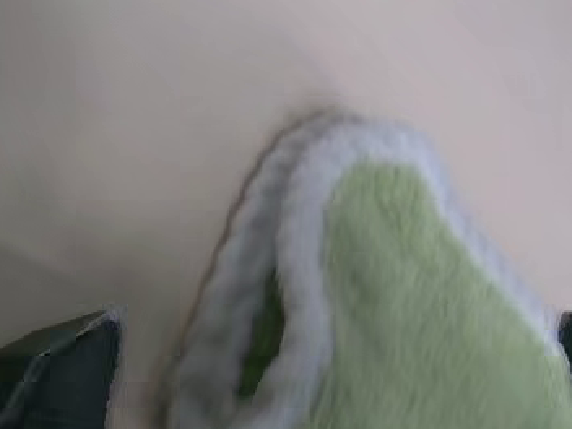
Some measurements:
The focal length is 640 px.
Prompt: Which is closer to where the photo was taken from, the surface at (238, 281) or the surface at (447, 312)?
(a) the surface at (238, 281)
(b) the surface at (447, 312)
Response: (a)

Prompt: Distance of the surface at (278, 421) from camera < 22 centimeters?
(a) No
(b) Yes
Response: (b)

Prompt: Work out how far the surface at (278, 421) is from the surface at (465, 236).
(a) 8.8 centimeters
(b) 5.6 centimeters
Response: (a)

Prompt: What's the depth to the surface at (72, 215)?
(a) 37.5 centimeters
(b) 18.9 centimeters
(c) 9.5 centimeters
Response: (c)

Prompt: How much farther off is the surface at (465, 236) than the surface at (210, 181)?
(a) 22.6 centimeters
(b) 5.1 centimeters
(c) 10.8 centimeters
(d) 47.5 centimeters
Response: (b)

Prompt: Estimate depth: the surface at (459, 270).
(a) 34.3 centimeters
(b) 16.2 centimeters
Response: (b)

